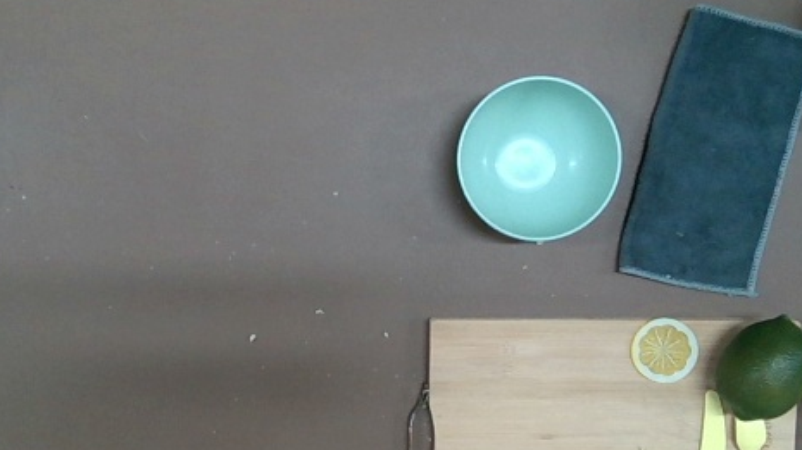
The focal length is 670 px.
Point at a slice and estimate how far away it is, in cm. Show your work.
Location: (666, 345)
Endpoints: (632, 350), (697, 350)
Apparent size = 697 - 632 = 65 px
Real size ~ 5.8 cm
Distance = focal length * real size / apparent size = 670 * 5.8 / 65 = 59.8 cm
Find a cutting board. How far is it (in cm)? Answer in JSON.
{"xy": [538, 400], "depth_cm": 59.4}
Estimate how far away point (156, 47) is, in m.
0.593
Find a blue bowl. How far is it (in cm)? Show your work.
Location: (538, 150)
Endpoints: (538, 76), (538, 242)
Apparent size = 242 - 76 = 166 px
Real size ~ 13.6 cm
Distance = focal length * real size / apparent size = 670 * 13.6 / 166 = 54.9 cm
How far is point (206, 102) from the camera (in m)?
0.596
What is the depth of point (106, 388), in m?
0.620
